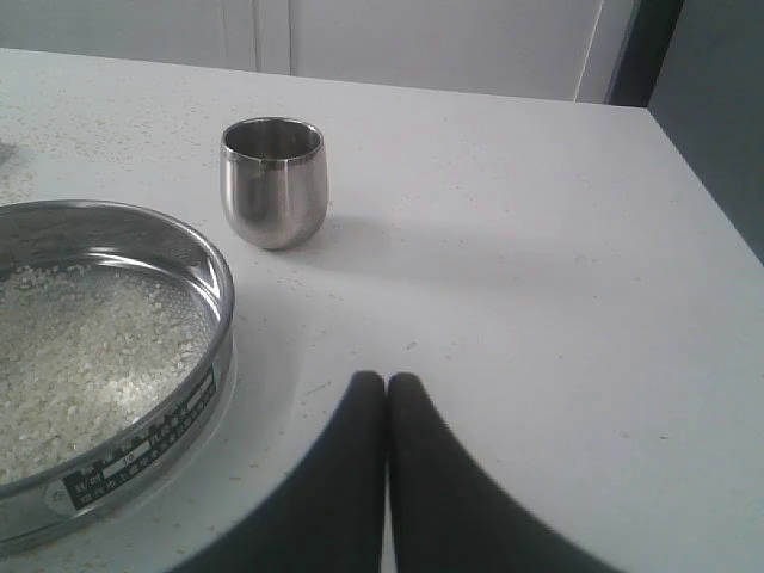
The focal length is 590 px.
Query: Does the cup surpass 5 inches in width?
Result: no
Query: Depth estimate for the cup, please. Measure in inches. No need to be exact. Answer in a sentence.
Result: The depth is 15 inches.
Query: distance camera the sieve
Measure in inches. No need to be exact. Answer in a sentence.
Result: The sieve sits about 15 inches away.
